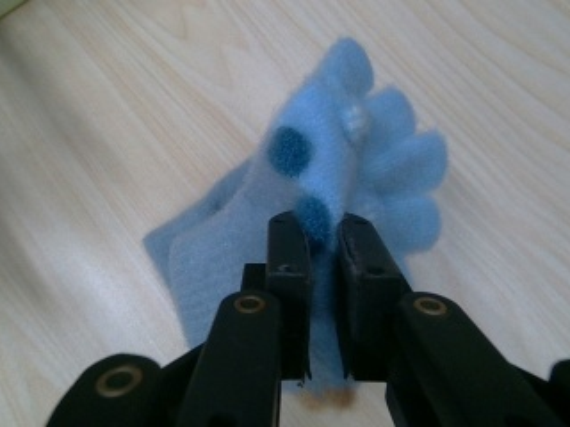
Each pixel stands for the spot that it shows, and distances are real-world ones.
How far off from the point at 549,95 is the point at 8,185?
28.9cm

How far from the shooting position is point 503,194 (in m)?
0.192

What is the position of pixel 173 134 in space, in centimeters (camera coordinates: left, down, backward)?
(6.0, -4.2, -20.6)

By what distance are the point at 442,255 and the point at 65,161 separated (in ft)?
0.658

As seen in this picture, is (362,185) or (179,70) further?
(179,70)

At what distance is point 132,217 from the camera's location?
197 mm

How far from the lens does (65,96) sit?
0.699 feet

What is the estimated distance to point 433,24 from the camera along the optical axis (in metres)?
0.213

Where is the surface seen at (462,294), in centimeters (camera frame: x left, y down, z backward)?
(-8.3, 3.8, -18.3)

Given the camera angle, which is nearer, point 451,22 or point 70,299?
point 70,299

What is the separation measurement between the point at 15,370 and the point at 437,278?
20.7cm

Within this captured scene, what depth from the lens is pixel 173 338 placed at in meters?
0.183

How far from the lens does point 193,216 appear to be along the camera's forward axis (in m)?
0.193

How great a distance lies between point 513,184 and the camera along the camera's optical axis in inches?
7.58

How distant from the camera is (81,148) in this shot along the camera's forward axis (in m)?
0.206

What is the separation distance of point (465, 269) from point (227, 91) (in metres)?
0.152

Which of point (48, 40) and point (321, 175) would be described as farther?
point (48, 40)
